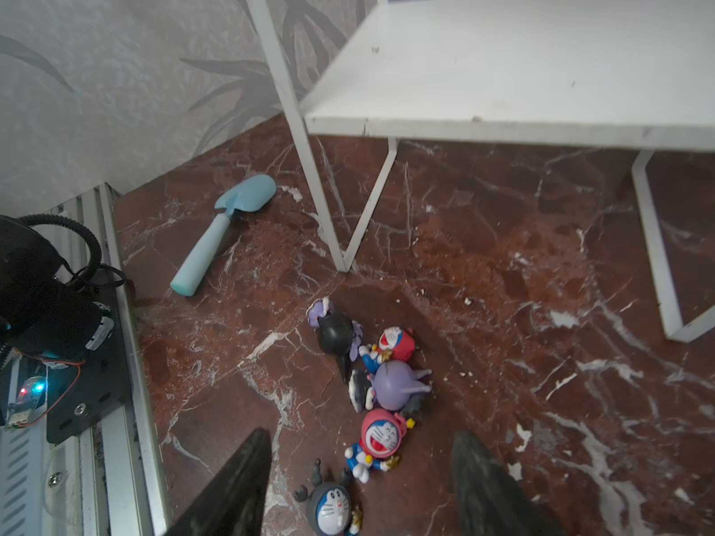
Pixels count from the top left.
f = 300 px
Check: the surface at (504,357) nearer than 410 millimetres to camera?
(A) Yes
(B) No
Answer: A
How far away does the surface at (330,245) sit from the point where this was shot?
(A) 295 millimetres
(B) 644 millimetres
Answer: A
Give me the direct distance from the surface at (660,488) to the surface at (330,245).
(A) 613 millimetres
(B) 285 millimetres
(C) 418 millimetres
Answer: B
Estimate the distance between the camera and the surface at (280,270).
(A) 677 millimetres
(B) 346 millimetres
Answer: B
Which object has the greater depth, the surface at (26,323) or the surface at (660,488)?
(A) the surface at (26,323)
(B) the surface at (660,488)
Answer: A
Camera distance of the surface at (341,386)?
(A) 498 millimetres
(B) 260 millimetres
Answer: B
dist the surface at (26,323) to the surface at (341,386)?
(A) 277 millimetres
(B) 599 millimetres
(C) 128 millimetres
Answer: A
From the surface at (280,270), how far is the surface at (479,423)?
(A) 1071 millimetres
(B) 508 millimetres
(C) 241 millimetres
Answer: C
